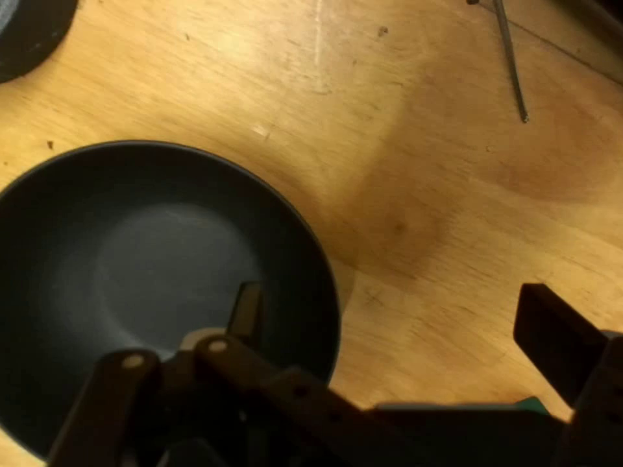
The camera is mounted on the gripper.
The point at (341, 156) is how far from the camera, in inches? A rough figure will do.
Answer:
~10 inches.
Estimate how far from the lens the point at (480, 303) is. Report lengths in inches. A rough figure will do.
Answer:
~11 inches.
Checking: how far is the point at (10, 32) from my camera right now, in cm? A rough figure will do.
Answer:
~21 centimeters.
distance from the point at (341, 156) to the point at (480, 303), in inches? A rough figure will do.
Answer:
~5 inches.
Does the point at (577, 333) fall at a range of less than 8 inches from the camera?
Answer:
Yes.
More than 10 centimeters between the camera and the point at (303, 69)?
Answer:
Yes.
